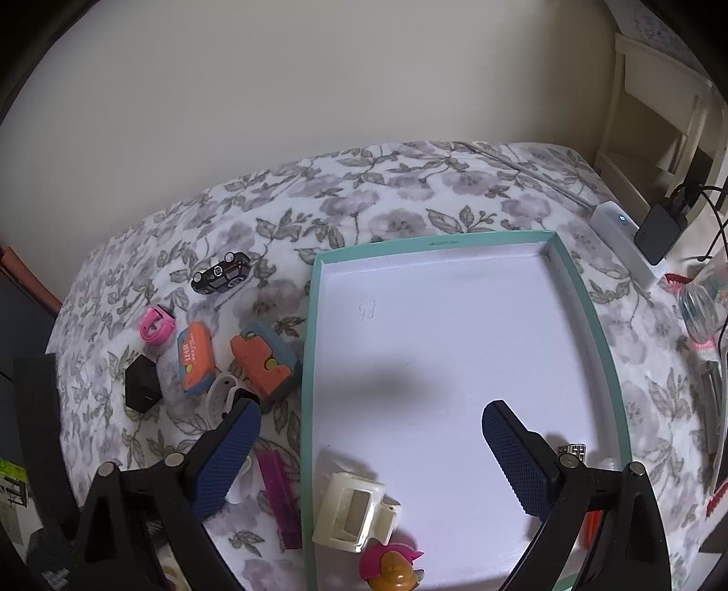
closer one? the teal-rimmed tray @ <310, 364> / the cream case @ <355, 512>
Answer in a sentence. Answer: That's the cream case.
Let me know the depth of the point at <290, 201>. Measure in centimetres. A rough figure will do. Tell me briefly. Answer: 35 cm or so.
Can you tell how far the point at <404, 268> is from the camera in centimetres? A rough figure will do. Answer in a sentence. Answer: That's 26 cm.
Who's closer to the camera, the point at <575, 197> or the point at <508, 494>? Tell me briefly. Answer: the point at <508, 494>
